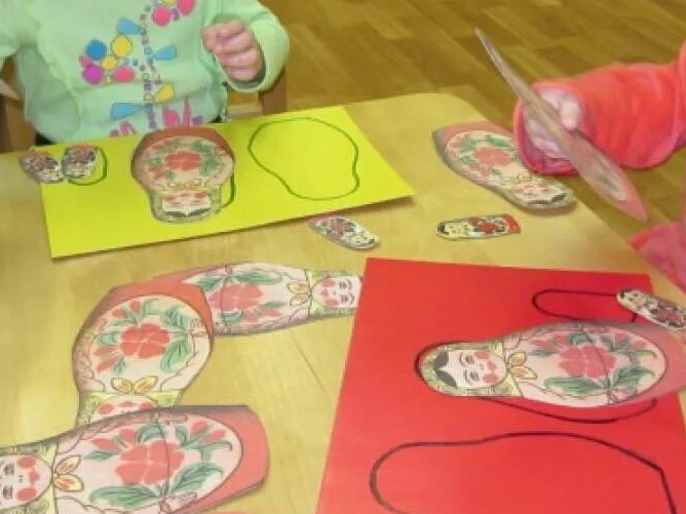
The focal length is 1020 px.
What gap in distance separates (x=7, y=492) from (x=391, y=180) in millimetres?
394

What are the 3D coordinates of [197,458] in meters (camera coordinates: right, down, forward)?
(-0.08, 0.11, 0.57)

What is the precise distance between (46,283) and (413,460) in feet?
0.99

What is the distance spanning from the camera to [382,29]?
8.84 feet

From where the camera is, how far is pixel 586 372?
0.63 meters

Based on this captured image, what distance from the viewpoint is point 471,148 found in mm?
884

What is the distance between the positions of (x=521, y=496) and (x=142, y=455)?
0.68 feet

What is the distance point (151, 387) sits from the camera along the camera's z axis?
624mm

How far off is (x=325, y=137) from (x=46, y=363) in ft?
1.14

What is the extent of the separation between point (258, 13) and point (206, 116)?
127mm

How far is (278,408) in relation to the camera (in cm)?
61

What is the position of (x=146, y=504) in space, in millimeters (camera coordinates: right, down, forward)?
(-102, 129, 547)

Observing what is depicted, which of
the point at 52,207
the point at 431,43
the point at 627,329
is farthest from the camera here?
the point at 431,43

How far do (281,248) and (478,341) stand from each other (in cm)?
17

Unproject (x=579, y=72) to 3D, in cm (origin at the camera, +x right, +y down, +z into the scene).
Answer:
(56, -44, 240)

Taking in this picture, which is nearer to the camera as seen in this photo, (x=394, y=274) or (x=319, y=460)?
(x=319, y=460)

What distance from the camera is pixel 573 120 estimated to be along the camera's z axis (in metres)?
0.82

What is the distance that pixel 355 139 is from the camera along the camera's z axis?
0.89 m

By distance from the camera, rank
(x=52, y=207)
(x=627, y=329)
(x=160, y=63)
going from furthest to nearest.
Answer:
(x=160, y=63) → (x=52, y=207) → (x=627, y=329)

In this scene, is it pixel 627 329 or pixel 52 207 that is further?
pixel 52 207

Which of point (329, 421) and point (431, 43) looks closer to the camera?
point (329, 421)

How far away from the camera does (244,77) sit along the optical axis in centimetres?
100

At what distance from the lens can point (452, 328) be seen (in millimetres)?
668
